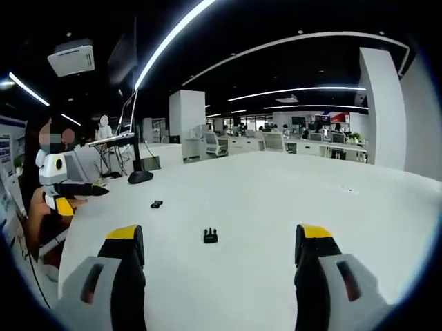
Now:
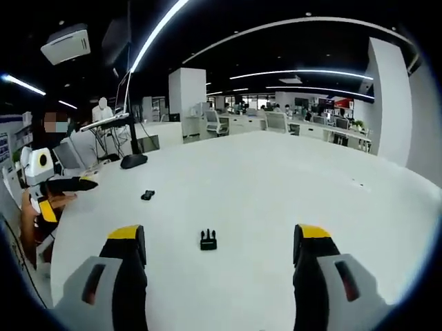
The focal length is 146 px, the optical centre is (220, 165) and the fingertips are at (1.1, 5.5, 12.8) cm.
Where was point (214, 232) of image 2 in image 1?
[215, 230]
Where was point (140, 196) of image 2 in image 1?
[149, 205]
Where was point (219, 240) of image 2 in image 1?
[220, 237]
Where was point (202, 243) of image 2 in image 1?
[205, 238]
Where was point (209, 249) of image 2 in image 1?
[211, 242]
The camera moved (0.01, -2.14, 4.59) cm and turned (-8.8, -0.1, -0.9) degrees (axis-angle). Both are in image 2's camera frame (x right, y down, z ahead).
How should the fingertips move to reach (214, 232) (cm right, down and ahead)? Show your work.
In image 1: (215, 230)
Lens distortion: small
Corrected for the turn = (215, 230) rotated by (8.8, 0.1, 0.9) degrees = (215, 205)
Parallax in y = 205 - 232 = -27 px
Pixels from centre = 205 - 165 = 40 px
Depth = (focal length · move down - pixels from centre · move ahead) / parallax = (146 · (-2.14) - 40 · 4.59) / (-27) = (-312.44 - 183.6) / (-27) = -496.04 / (-27) = 18.4 cm
Right of the camera ≈ -0.8 cm
Down from the camera ≈ 9.1 cm
From the fingertips = (right, down, depth) - fingertips = (-0.8, 9.1, 18.4) - (1.1, 5.5, 12.8) = (-1.9, 3.6, 5.6) cm
Is that point where the fingertips would close? no
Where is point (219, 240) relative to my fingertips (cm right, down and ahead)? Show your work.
In image 1: (220, 237)
Lens distortion: small
Corrected for the turn = (220, 237) rotated by (8.8, 0.1, 0.9) degrees = (219, 211)
Parallax in y = 211 - 240 = -29 px
Pixels from centre = 211 - 165 = 46 px
Depth = (focal length · move down - pixels from centre · move ahead) / parallax = (146 · (-2.14) - 46 · 4.59) / (-29) = (-312.44 - 211.14) / (-29) = -523.58 / (-29) = 18.1 cm
Right of the camera ≈ -0.1 cm
Down from the camera ≈ 10.4 cm
From the fingertips = (right, down, depth) - fingertips = (-0.1, 10.4, 18.1) - (1.1, 5.5, 12.8) = (-1.2, 4.9, 5.3) cm
Is that point where the fingertips would close? no
